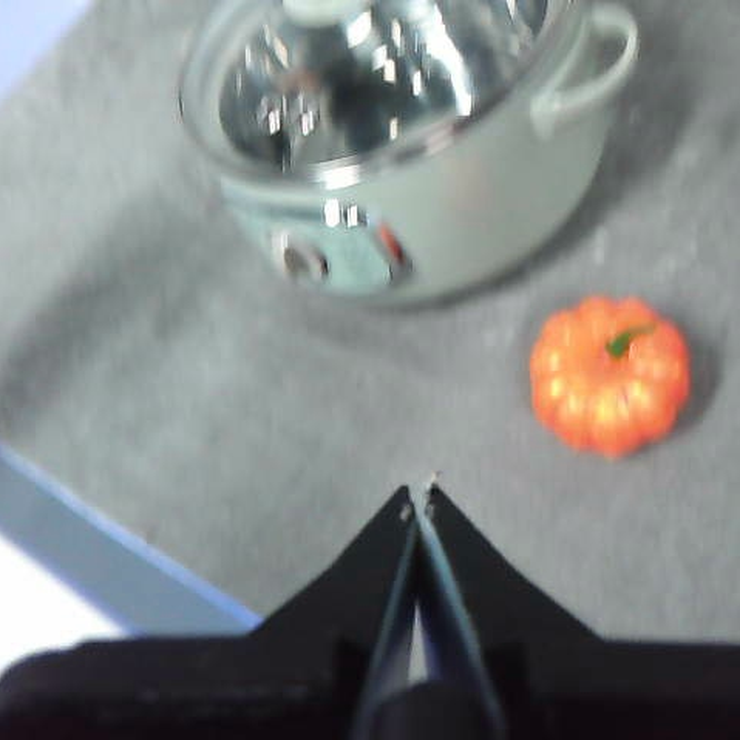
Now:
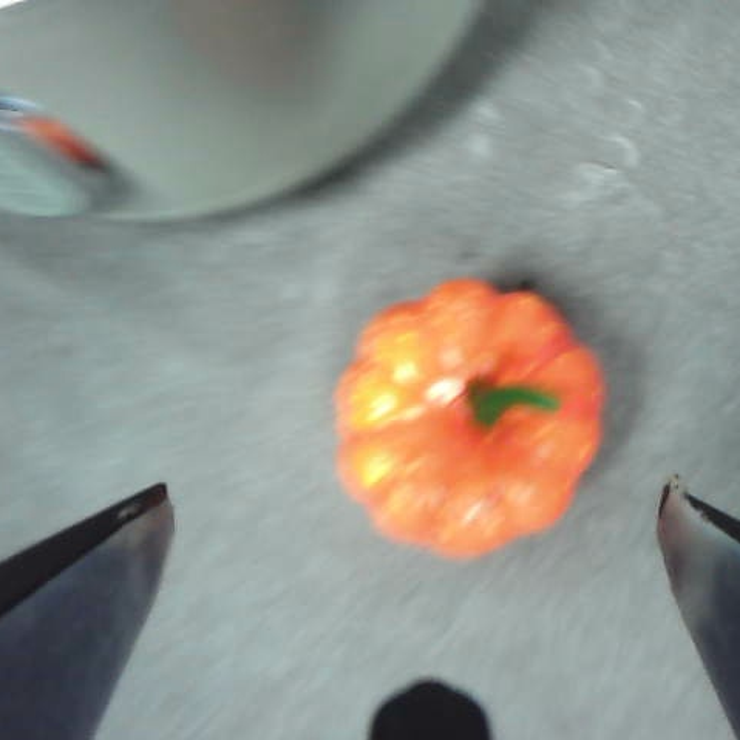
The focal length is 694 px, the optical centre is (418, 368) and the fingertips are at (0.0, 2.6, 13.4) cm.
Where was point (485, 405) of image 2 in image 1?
[614, 348]
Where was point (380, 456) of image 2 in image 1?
[557, 382]
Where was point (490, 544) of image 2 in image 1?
[626, 432]
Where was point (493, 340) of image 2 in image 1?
[616, 319]
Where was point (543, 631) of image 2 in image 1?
[668, 512]
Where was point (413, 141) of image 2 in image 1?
[557, 254]
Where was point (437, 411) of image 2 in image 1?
[587, 355]
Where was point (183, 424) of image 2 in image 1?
[428, 417]
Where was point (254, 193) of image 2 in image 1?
[472, 275]
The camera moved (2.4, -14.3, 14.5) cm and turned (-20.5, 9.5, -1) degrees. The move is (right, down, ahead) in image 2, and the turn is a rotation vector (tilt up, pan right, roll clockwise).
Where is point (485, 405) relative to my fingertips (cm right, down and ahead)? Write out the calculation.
Same point in image 1: (614, 348)
Lens distortion: small
Without the rotation = (614, 348) rotated by (20.5, -9.5, 1) degrees = (506, 93)
Shift in y = 93 − 405 = -312 px
Pixels from centre = 93 − 368 = -275 px
Depth = (focal length × move down − pixels from centre × move ahead) ÷ shift = (694 × (-14.3) − (-275) × 14.5) ÷ (-312) = (-9924.2 − (-3987.5)) ÷ (-312) = -5936.7 ÷ (-312) = 19.0 cm
Right of the camera = (x − centre x) × depth ÷ focal length = (485 − 418) × 19.0 ÷ 694 = 1.8 cm
Down from the camera = (y − centre y) × depth ÷ focal length = (405 − 368) × 19.0 ÷ 694 = 1.0 cm
Offset = (right, down, depth) − fingertips = (1.8, 1.0, 19.0) − (0.0, 2.6, 13.4) = (1.8, -1.6, 5.6) cm
Is that point where the fingertips would close? no
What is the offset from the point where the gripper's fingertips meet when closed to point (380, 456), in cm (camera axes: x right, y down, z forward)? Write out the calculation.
Same point in image 1: (557, 382)
Lens distortion: small
Without the rotation = (557, 382) rotated by (20.5, -9.5, 1) degrees = (445, 128)
Shift in y = 128 − 456 = -328 px
Pixels from centre = 128 − 368 = -240 px
Depth = (focal length × move down − pixels from centre × move ahead) ÷ shift = (694 × (-14.3) − (-240) × 14.5) ÷ (-328) = (-9924.2 − (-3480)) ÷ (-328) = -6444.2 ÷ (-328) = 19.6 cm
Right of the camera = (x − centre x) × depth ÷ focal length = (380 − 418) × 19.6 ÷ 694 = -1.1 cm
Down from the camera = (y − centre y) × depth ÷ focal length = (456 − 368) × 19.6 ÷ 694 = 2.5 cm
Offset = (right, down, depth) − fingertips = (-1.1, 2.5, 19.6) − (0.0, 2.6, 13.4) = (-1.1, -0.1, 6.2) cm
Is that point where the fingertips would close? no
